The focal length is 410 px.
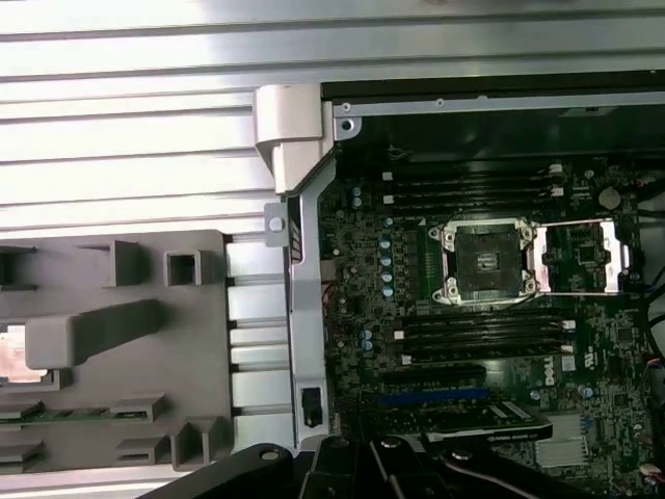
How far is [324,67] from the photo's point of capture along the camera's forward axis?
0.388 m

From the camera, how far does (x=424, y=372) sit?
0.361 m

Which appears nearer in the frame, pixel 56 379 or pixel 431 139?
pixel 431 139

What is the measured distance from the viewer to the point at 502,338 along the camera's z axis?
0.362 meters

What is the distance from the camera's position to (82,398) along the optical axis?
1.212 ft

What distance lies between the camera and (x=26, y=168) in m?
0.381

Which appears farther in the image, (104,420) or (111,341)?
(104,420)

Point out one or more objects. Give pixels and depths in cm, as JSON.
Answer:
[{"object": "bare socket", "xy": [483, 260], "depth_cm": 36.4}]

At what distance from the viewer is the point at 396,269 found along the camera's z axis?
1.192 ft

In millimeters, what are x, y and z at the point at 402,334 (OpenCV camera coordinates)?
(60, 67, 345)

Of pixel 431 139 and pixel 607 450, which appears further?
pixel 607 450

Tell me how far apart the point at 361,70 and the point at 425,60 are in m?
0.062

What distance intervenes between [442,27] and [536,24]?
0.302 ft

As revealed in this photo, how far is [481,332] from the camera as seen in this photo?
0.362 metres

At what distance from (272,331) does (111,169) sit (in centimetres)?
21.2

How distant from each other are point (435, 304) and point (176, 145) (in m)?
0.279

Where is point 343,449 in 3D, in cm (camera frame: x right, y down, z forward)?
(0.3, 5.2, 10.9)

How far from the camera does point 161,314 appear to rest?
1.226 ft
